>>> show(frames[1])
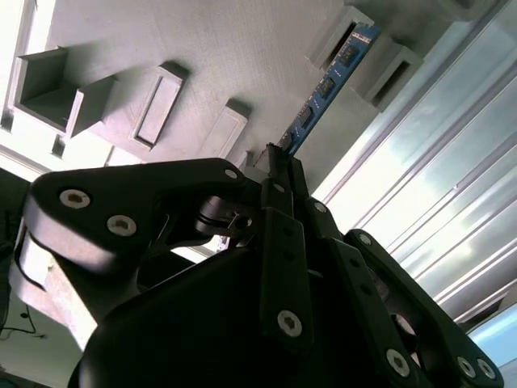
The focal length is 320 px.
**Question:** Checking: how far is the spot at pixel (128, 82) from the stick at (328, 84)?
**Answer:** around 5.4 inches

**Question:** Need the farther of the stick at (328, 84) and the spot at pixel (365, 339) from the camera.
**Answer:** the stick at (328, 84)

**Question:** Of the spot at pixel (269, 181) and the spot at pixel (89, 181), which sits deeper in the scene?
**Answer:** the spot at pixel (269, 181)

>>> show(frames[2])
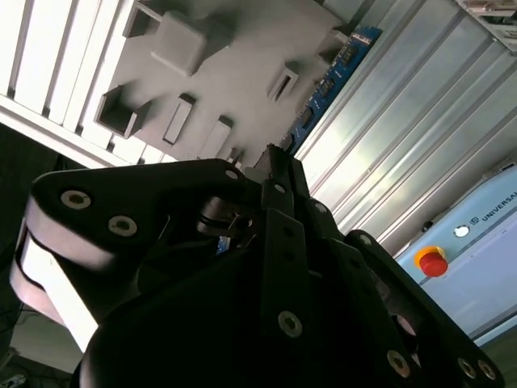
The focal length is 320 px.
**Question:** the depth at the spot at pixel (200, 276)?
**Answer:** around 3.0 inches

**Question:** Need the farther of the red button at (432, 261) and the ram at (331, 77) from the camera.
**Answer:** the red button

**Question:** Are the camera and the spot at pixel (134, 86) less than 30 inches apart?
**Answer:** yes

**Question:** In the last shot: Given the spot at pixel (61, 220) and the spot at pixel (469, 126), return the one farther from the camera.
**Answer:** the spot at pixel (469, 126)

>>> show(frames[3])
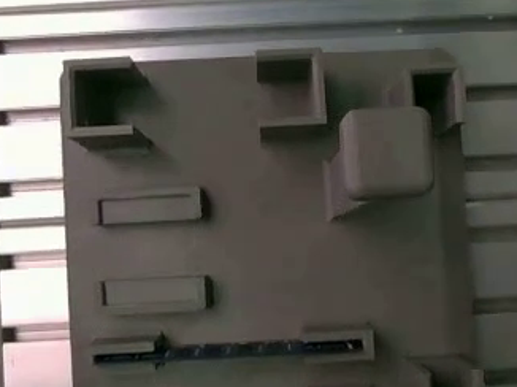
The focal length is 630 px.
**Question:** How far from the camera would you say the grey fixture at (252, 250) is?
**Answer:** around 13.3 inches

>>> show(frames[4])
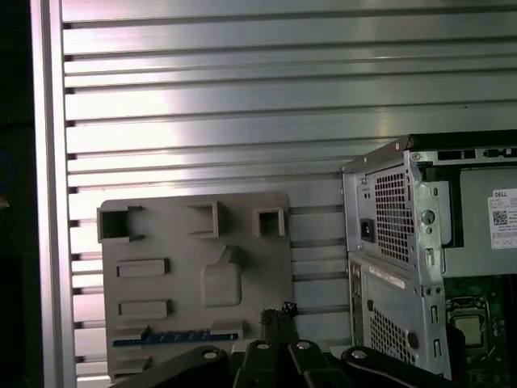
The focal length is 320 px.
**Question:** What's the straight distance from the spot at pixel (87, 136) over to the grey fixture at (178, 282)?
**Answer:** around 8.1 inches

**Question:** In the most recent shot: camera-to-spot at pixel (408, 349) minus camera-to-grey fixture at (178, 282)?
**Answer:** around -5.3 inches

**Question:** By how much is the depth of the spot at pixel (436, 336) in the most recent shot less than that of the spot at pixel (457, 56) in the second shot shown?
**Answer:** 4.0 inches

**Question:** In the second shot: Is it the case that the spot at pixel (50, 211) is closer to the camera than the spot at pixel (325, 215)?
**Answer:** yes

